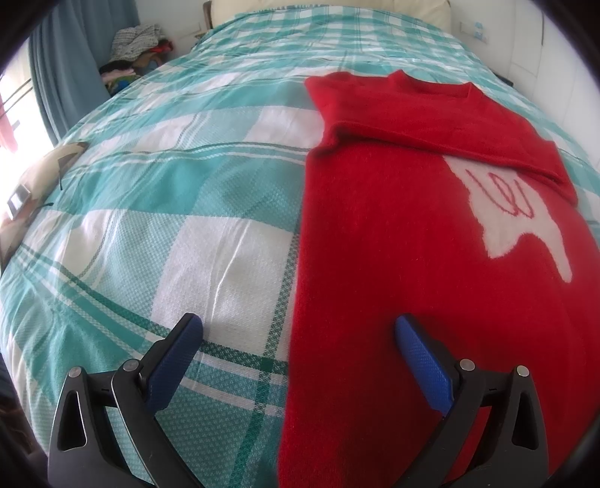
> At what distance from the camera does the red knit sweater near x=413, y=263 appear (inches)? Reply in plain English.
Looks like 4.2 inches.
> At what distance from the camera does point x=137, y=293 appear (inches)? Reply in plain English.
Looks like 4.7 inches.
> At what distance from the camera does point x=263, y=407 appear (inches)? Reply in plain English.
Looks like 3.2 inches.
> At what distance from the camera does point x=169, y=368 appear (inches)? Reply in plain English.
Looks like 2.7 inches.
> At what distance from the camera does point x=464, y=101 appear (inches)? Reply in plain English.
Looks like 8.7 inches.
> At what distance from the camera does point x=212, y=284 appear (inches)? Reply in plain English.
Looks like 4.5 inches.
> In terms of distance from the camera, by what margin does point x=393, y=220 exceed point x=418, y=283 (inches)? Reply in plain English.
Something like 0.9 inches.
